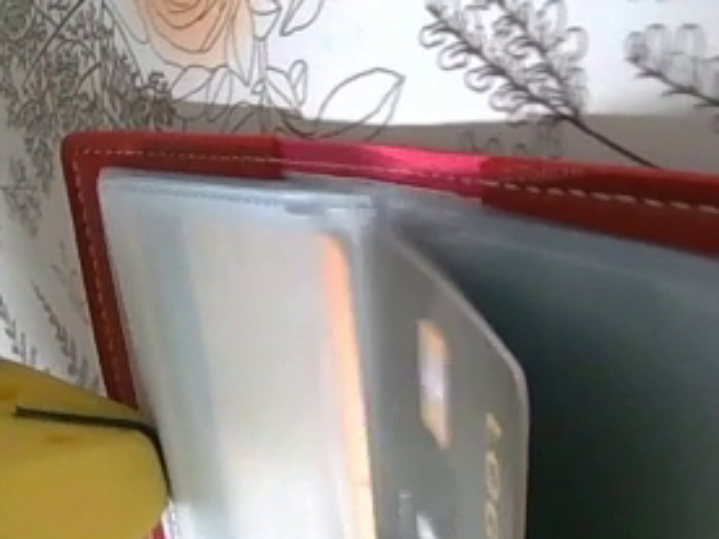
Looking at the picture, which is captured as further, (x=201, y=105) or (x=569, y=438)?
(x=201, y=105)

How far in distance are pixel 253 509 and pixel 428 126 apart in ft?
0.230

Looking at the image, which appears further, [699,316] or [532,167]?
[532,167]

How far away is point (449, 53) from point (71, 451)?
0.089m

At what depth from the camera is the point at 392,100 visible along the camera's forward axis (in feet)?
0.410

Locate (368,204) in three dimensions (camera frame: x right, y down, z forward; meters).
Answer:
(0.001, -0.008, 0.121)

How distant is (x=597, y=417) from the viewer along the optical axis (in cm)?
9.3

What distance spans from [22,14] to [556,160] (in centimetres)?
14.5

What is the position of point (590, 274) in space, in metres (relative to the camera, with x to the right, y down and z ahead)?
(0.021, 0.000, 0.090)

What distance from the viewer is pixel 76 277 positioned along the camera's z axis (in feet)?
0.732

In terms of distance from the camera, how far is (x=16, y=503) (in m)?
0.154

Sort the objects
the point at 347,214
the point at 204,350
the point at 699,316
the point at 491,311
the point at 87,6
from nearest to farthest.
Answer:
the point at 699,316 → the point at 491,311 → the point at 347,214 → the point at 204,350 → the point at 87,6

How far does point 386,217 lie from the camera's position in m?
0.118

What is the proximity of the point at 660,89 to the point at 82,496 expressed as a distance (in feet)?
0.368

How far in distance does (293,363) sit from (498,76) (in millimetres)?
51

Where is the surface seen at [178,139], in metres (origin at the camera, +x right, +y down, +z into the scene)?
(-0.028, -0.020, 0.167)

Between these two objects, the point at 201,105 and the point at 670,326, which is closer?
the point at 670,326

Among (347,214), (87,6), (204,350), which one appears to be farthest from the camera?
(87,6)

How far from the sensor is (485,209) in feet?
0.356

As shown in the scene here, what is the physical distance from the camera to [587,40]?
0.323 ft

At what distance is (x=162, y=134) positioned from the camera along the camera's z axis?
0.563 ft

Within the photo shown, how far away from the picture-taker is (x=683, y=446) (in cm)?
8.5

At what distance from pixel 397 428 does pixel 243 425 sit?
3.9 centimetres
